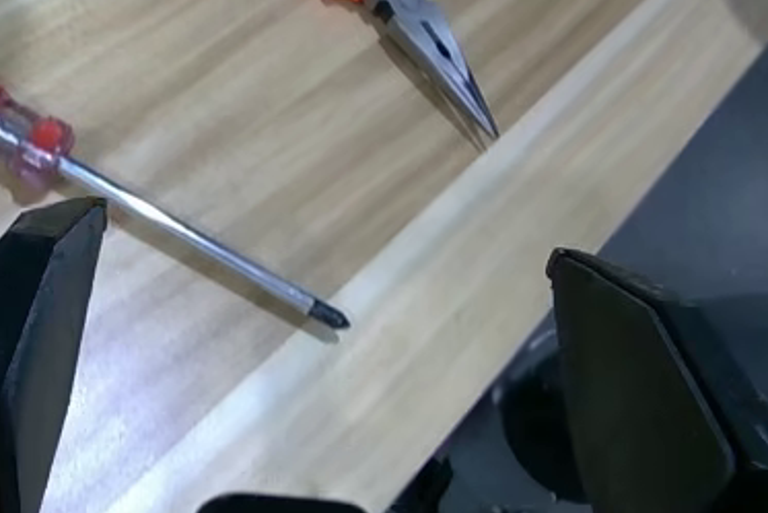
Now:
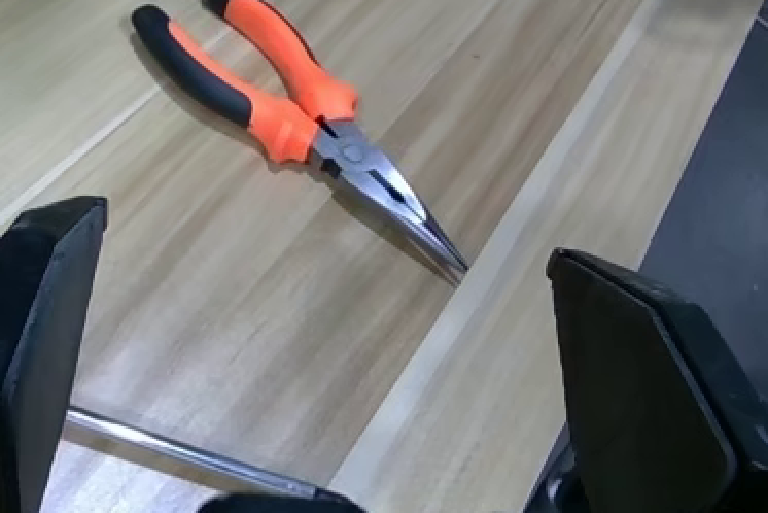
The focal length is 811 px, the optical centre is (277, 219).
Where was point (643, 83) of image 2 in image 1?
[703, 6]
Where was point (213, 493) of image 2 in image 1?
[213, 283]
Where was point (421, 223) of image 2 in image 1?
[462, 82]
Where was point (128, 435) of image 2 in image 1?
[144, 210]
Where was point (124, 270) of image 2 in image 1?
[162, 63]
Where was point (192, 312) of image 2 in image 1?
[222, 116]
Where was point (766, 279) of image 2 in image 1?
[743, 265]
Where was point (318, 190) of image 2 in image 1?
[365, 31]
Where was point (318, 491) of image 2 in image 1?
[317, 303]
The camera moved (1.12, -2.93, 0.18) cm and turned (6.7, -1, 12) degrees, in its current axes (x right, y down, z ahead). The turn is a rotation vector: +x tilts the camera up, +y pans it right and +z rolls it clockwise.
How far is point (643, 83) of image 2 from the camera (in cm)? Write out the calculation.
Same point in image 1: (703, 6)
Lens distortion: too large to triangulate
Depth ≈ 34.9 cm
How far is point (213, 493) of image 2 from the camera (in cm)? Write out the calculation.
Same point in image 1: (213, 283)
Lens distortion: small
Without the rotation = (213, 283) rotated by (-6.7, 1, -12) degrees = (251, 390)
Shift in y = 390 - 493 = -103 px
Pixels from centre = 390 - 219 = 171 px
Depth = (focal length × move down - pixels from centre × move ahead) / shift = (811 × (-2.93) - 171 × 0.18) / (-103) = (-2376.23 - 30.78) / (-103) = -2407.01 / (-103) = 23.4 cm
